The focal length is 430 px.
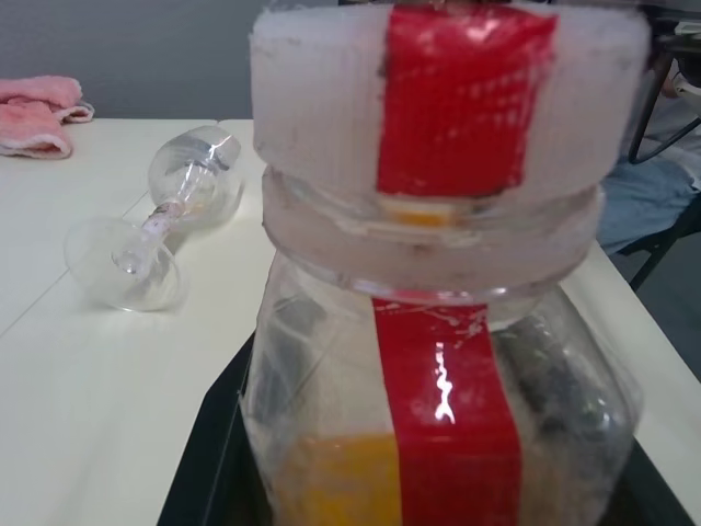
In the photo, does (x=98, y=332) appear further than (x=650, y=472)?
Yes

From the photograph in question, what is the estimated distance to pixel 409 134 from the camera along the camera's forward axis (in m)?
0.108

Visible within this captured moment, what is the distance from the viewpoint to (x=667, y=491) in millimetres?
64

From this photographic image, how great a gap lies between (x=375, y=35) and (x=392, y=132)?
0.91 inches

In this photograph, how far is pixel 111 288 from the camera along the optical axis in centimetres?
27.7

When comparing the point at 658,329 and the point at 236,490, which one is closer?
the point at 236,490

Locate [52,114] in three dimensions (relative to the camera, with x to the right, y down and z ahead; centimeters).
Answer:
(-38.2, -19.4, 54.5)

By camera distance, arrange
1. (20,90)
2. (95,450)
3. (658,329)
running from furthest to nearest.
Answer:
(20,90)
(658,329)
(95,450)

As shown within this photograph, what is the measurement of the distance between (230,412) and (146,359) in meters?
0.208

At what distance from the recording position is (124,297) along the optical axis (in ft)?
0.908

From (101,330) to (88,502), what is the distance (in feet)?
0.361

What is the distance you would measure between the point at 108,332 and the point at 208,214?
0.130 meters

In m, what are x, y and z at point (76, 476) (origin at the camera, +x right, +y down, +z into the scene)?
(-0.123, 0.094, 0.192)

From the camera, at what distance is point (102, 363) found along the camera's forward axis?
244mm

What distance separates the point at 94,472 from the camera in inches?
7.60

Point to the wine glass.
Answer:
(165, 219)

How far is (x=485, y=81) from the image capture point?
116 millimetres

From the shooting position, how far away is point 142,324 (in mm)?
267
